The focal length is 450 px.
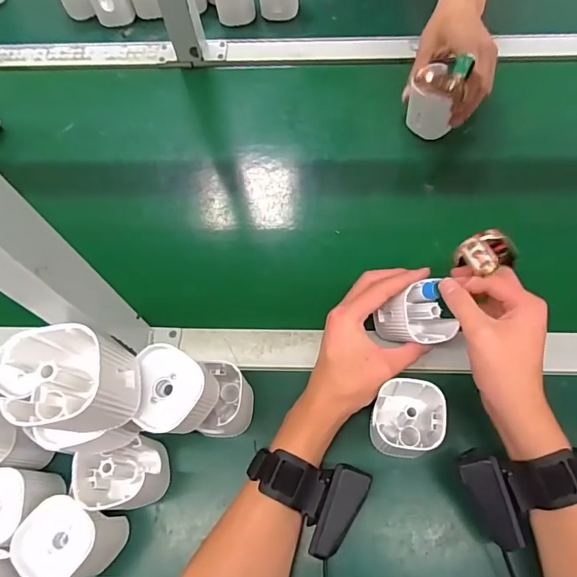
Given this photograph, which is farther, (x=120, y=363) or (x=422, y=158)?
(x=422, y=158)

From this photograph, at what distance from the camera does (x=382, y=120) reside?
58.4cm

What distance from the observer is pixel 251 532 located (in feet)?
1.10

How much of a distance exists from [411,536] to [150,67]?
66.8 cm

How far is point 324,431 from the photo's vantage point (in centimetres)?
36.4

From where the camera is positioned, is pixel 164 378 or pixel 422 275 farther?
pixel 422 275

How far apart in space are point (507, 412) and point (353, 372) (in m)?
0.12

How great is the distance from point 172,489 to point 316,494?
137mm

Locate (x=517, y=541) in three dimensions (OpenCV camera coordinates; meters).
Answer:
(0.168, 0.185, 0.318)

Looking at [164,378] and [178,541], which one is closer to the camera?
[164,378]

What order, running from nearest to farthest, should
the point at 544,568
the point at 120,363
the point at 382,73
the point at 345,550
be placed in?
the point at 120,363 < the point at 544,568 < the point at 345,550 < the point at 382,73

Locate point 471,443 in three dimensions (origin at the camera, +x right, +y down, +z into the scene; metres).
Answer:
(0.171, 0.144, 0.407)

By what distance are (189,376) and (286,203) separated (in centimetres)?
27.8

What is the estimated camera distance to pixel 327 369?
0.37 meters

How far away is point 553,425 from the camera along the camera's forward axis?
325 mm

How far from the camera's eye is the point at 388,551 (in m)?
0.36

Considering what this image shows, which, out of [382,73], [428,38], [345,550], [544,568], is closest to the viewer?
[544,568]

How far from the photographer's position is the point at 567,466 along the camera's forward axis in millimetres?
303

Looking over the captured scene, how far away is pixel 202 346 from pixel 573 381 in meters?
0.36

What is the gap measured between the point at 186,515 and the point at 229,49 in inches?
23.59

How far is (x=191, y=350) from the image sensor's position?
0.45 metres

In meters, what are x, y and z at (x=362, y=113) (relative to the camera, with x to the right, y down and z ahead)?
(0.100, -0.231, 0.594)

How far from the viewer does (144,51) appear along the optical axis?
0.68 m
